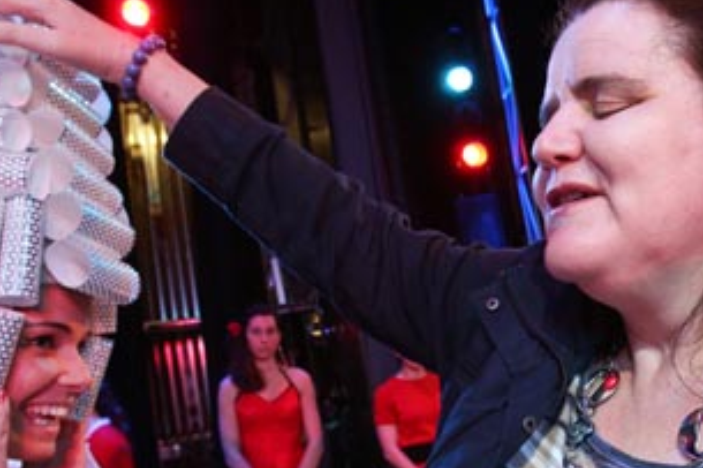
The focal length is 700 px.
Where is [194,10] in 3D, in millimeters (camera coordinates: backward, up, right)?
(-6326, 1835, -1268)

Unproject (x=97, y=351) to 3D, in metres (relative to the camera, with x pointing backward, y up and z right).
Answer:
(-1.50, -0.25, -0.52)

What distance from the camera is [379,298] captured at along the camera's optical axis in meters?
1.35

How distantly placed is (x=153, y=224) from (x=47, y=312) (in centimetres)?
816

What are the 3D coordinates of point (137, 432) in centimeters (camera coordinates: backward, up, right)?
(-602, -170, -180)

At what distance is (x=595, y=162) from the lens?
1017 mm

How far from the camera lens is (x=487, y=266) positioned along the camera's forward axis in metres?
1.36

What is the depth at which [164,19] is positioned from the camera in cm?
609

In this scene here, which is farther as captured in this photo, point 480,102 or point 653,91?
point 480,102

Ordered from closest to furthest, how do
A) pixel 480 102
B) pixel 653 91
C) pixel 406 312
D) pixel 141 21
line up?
pixel 653 91, pixel 406 312, pixel 141 21, pixel 480 102

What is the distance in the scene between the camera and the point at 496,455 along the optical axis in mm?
1053

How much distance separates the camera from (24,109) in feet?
4.35

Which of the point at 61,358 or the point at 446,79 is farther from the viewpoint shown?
the point at 446,79

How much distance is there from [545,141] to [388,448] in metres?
3.70

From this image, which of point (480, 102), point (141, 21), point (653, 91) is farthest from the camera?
point (480, 102)

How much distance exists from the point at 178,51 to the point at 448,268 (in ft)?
17.6

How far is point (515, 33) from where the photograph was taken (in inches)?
254

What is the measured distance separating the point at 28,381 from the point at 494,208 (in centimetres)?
601

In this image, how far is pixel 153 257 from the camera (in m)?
9.17

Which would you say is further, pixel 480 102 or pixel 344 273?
pixel 480 102

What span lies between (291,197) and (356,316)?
10.4 inches

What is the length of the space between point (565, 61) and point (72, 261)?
3.12 ft

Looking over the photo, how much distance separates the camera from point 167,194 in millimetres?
9503
